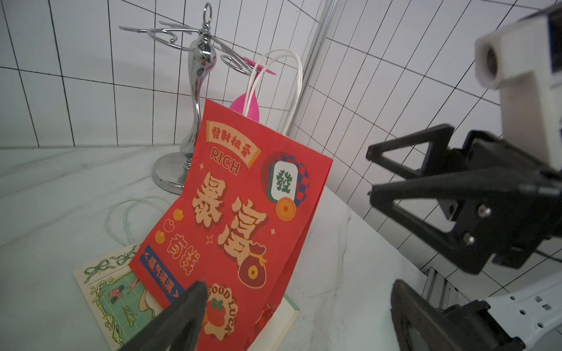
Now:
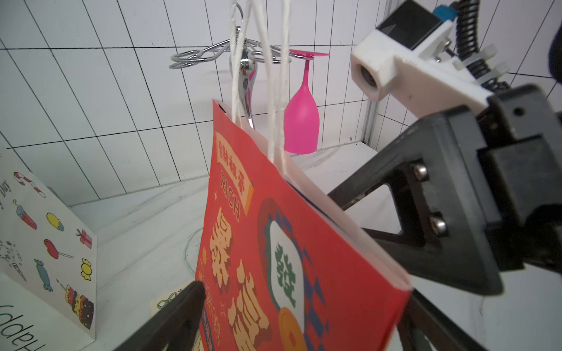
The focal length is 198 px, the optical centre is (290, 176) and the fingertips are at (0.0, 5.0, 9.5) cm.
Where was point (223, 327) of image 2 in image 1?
[207, 252]
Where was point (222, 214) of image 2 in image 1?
[211, 176]
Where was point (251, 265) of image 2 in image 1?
[250, 194]
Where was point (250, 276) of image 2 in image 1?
[248, 201]
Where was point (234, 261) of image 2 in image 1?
[228, 202]
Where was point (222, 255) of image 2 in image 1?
[211, 204]
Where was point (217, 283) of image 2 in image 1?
[202, 226]
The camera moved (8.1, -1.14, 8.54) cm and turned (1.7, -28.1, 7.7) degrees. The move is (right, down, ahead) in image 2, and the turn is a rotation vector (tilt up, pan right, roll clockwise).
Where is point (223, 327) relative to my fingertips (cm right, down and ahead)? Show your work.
Same point in image 1: (207, 252)
Lens distortion: small
Corrected for the turn = (207, 252) rotated by (-1.7, 28.1, -7.7) degrees = (319, 257)
Disparity in x = 319 − 223 = 96 px
Pixels from centre = 319 − 290 = 29 px
Depth = (focal length × move right − pixels from centre × move ahead) ÷ disparity = (198 × 8.1 − 29 × 8.54) ÷ 96 = (1603.8 − 247.66) ÷ 96 = 1356.14 ÷ 96 = 14.1 cm
Right of the camera ≈ -4.9 cm
Down from the camera ≈ 10.1 cm
From the fingertips = (right, down, depth) − fingertips = (-4.9, 10.1, 14.1) − (0.0, 5.0, 9.5) = (-4.9, 5.1, 4.6) cm
Between the fingers? no
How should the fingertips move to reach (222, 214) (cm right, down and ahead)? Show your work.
Same point in image 1: (211, 176)
Lens distortion: small
Corrected for the turn = (211, 176) rotated by (-1.7, 28.1, -7.7) degrees = (313, 185)
Disparity in x = 313 − 222 = 91 px
Pixels from centre = 313 − 290 = 23 px
Depth = (focal length × move right − pixels from centre × move ahead) ÷ disparity = (198 × 8.1 − 23 × 8.54) ÷ 91 = (1603.8 − 196.42) ÷ 91 = 1407.38 ÷ 91 = 15.5 cm
Right of the camera ≈ -5.4 cm
Down from the camera ≈ 2.8 cm
From the fingertips = (right, down, depth) − fingertips = (-5.4, 2.8, 15.5) − (0.0, 5.0, 9.5) = (-5.4, -2.2, 6.0) cm
Between the fingers? no
